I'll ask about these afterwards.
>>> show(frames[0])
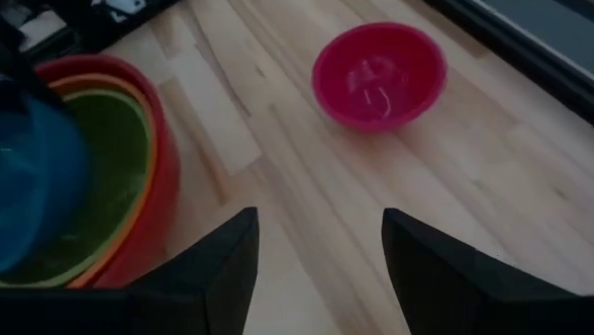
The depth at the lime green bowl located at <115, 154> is 30.3cm.
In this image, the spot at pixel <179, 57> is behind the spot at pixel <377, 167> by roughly 12.0cm.
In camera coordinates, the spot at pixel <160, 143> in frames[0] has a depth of 25.0cm.
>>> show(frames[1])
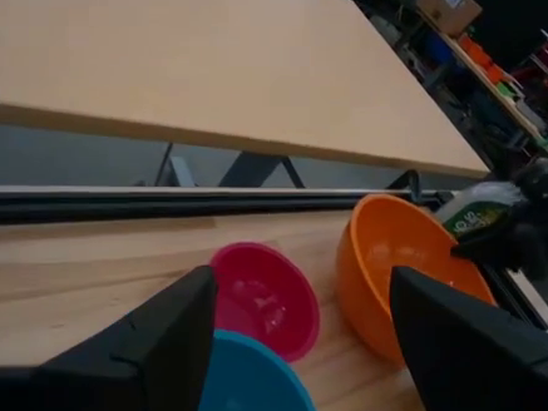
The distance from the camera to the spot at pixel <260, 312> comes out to 38.8cm.
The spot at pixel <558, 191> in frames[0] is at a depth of 27.1cm.
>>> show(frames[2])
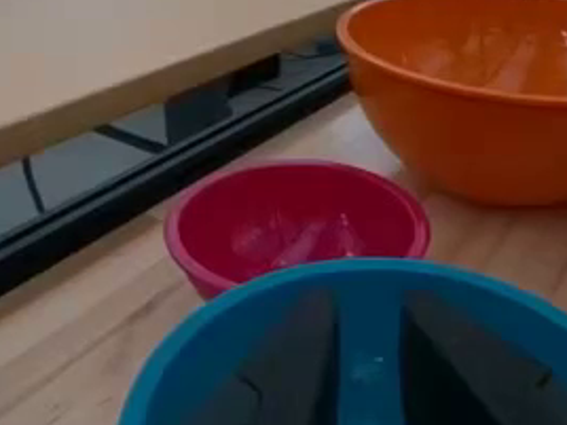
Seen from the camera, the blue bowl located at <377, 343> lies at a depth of 25.3cm.
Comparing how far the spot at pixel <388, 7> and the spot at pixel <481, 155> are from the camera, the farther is the spot at pixel <388, 7>.
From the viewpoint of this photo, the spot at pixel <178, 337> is 22.2cm away.
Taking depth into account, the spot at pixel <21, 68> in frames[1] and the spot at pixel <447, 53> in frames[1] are 345.3cm apart.
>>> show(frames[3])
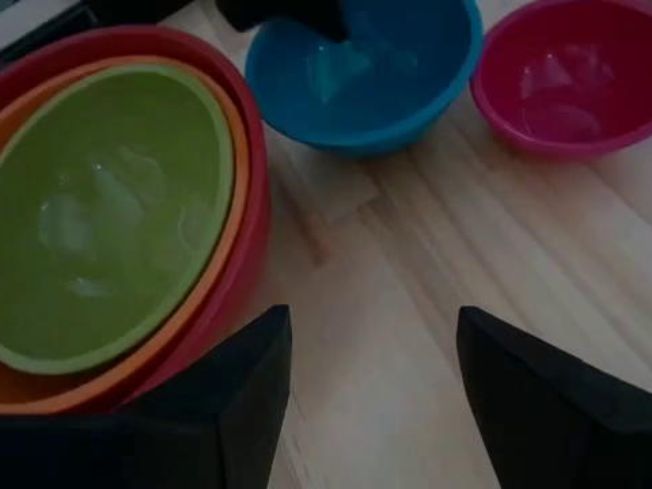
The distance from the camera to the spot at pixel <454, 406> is 24.4cm.
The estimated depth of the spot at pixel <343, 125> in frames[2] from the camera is 52.0cm.
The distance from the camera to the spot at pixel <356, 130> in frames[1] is 72.2cm.
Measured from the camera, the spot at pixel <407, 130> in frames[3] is 25.0cm away.
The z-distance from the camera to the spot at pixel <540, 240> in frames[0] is 26.0cm.
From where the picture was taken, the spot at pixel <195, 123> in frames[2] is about 51.0cm away.
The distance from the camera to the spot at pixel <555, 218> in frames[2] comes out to 40.2cm.
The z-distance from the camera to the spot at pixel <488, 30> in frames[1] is 370.7cm.
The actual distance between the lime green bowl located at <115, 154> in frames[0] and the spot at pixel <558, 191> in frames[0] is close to 38.7cm.
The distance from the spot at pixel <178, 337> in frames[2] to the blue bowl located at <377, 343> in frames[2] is 7.6cm.
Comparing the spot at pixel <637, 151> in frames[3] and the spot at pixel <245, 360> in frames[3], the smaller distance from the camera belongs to the spot at pixel <245, 360> in frames[3].
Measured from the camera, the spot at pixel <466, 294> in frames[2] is 24.6cm away.
